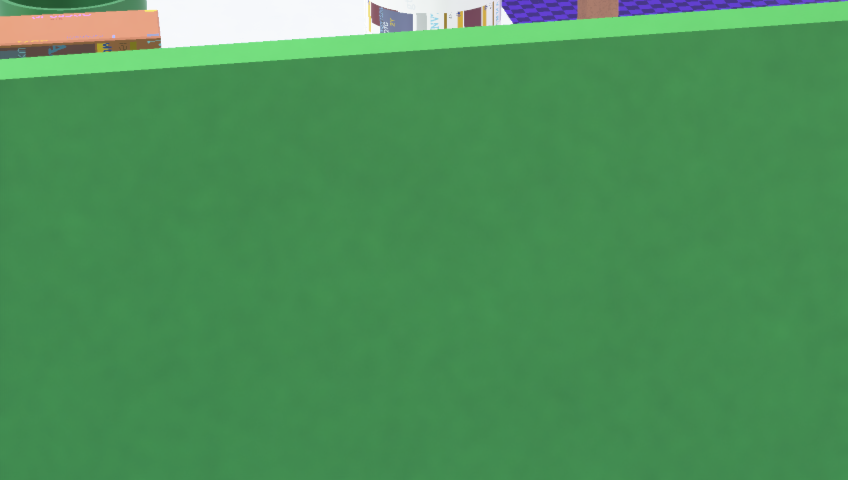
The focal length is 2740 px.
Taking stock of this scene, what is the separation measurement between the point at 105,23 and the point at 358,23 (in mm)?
589

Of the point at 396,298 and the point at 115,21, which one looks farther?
the point at 115,21

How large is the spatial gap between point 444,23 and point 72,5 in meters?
0.256

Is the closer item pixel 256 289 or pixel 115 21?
pixel 256 289

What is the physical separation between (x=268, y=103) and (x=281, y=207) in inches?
1.51

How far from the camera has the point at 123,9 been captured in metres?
1.548

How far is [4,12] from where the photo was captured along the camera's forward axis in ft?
5.084

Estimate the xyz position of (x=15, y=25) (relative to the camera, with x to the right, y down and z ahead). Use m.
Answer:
(-0.185, -0.097, 1.242)

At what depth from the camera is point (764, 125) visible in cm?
95.6

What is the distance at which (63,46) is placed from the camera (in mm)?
1223

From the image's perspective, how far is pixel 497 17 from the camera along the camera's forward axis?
1511 millimetres

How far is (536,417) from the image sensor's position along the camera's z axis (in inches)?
38.78

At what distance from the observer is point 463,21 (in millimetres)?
1490

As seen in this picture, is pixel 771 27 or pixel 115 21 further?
pixel 115 21

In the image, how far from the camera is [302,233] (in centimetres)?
94.0

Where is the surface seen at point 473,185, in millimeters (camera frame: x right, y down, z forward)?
(17, -19, 945)

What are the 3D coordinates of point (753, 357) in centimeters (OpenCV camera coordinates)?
(11.9, 4.3, 99.2)

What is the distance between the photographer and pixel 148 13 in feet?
4.121

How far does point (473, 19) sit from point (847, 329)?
1.762ft

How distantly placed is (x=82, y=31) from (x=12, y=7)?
32.0cm

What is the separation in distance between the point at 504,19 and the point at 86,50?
2.096 feet
